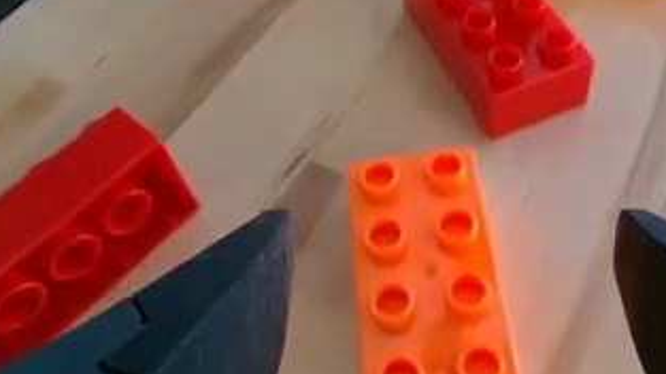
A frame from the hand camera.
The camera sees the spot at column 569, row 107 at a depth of 192 mm.
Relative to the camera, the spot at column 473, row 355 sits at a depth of 142 mm.
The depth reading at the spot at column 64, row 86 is 231 mm.
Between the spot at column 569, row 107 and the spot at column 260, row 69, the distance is 97 mm.
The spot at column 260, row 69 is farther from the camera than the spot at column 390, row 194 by 55 mm.
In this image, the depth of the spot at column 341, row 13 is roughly 230 mm.
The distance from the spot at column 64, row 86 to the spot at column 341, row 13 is 93 mm.
